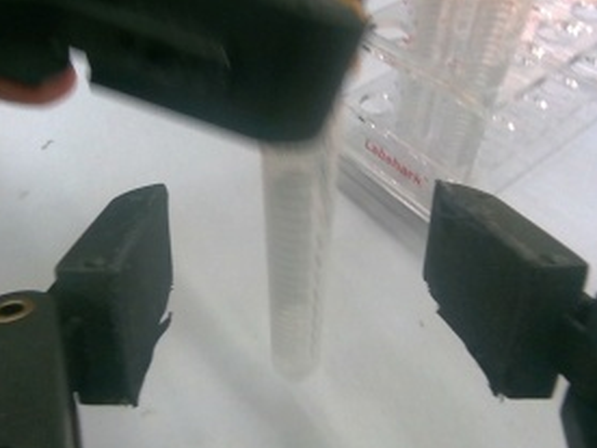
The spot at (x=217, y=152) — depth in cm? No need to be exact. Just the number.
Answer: 27
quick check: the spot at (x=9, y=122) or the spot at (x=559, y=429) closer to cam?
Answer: spot at (x=559, y=429)
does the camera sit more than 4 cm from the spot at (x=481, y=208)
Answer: yes
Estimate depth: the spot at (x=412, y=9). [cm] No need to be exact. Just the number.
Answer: 20
